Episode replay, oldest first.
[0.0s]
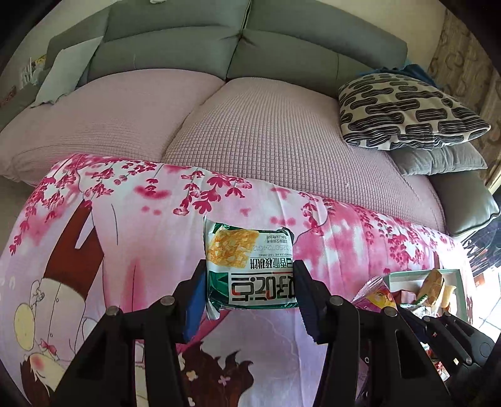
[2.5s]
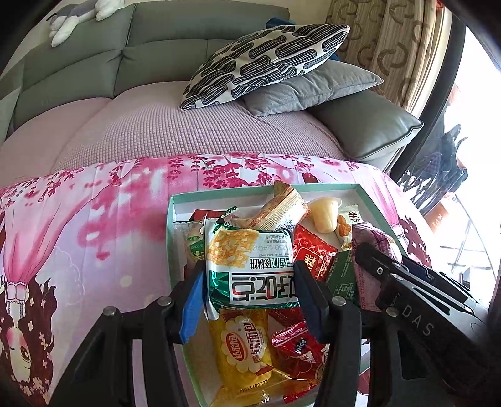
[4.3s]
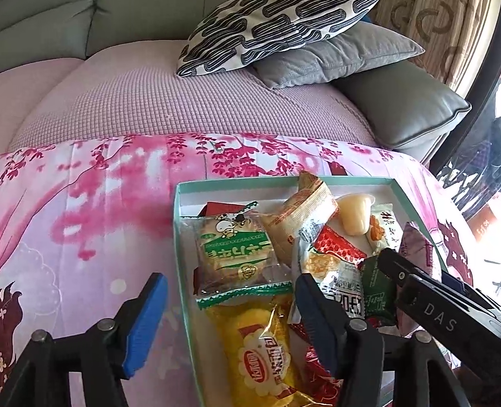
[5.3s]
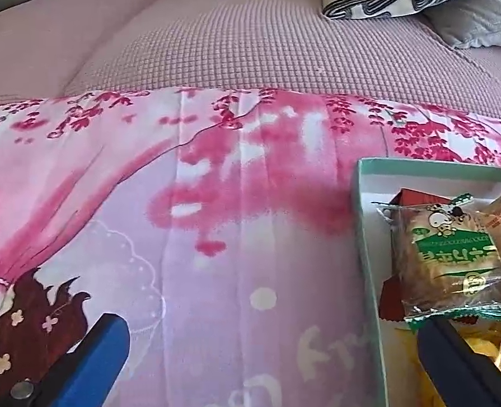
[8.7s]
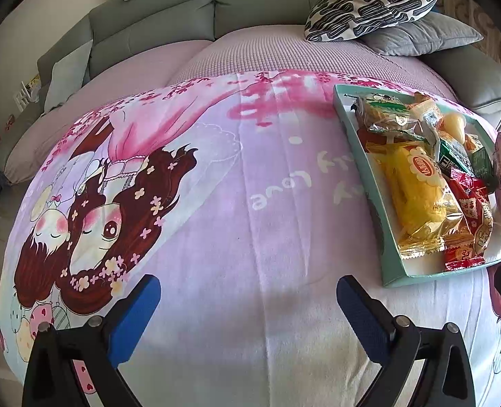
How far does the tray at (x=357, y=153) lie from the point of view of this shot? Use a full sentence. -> From the lens, the tray at (x=357, y=153) is about 166 mm away.
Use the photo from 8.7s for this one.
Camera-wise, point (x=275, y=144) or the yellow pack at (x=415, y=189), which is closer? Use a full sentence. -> Of point (x=275, y=144) and the yellow pack at (x=415, y=189), the camera is closer to the yellow pack at (x=415, y=189).
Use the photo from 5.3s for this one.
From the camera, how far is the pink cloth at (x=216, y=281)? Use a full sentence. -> In camera coordinates, the pink cloth at (x=216, y=281) has a depth of 188 mm.
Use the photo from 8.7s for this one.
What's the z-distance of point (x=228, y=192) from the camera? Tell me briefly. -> The distance between the lens and point (x=228, y=192) is 178 mm.
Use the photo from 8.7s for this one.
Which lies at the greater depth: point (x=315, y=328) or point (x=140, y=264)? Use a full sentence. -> Of the pair point (x=315, y=328) and point (x=140, y=264), the one farther out is point (x=140, y=264).
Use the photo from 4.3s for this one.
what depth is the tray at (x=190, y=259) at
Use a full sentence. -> Seen from the camera, the tray at (x=190, y=259) lies at a depth of 191 mm.
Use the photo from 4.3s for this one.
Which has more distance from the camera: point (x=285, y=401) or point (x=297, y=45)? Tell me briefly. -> For point (x=297, y=45) versus point (x=285, y=401), the deeper object is point (x=297, y=45).
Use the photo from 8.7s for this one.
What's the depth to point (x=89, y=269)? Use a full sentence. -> By my estimate, point (x=89, y=269) is 154 mm from the camera.
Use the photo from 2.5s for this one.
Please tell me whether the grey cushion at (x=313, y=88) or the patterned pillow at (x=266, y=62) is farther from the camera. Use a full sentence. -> Out of the grey cushion at (x=313, y=88) and the patterned pillow at (x=266, y=62), the one further from the camera is the grey cushion.
